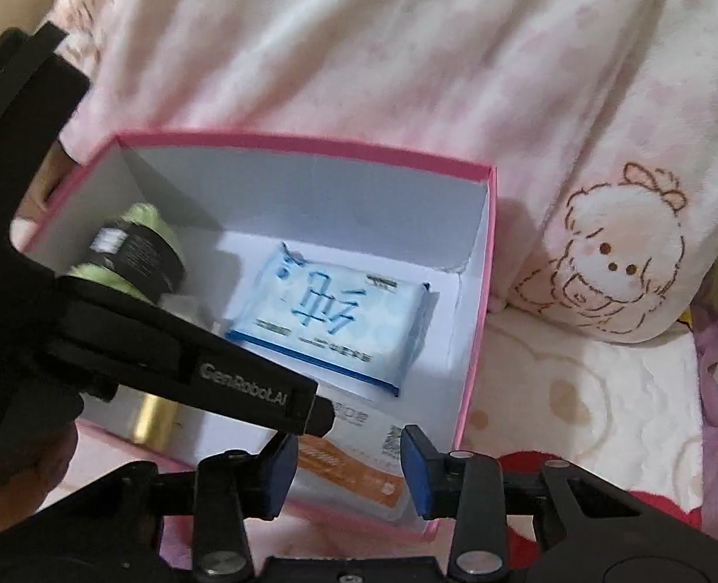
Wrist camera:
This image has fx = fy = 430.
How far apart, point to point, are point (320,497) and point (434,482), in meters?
0.141 meters
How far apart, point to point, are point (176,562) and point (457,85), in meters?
0.339 meters
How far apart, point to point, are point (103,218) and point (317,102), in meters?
0.187 meters
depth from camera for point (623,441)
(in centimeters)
24.5 centimeters
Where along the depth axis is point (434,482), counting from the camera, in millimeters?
94 millimeters
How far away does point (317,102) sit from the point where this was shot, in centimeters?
28.6 centimeters
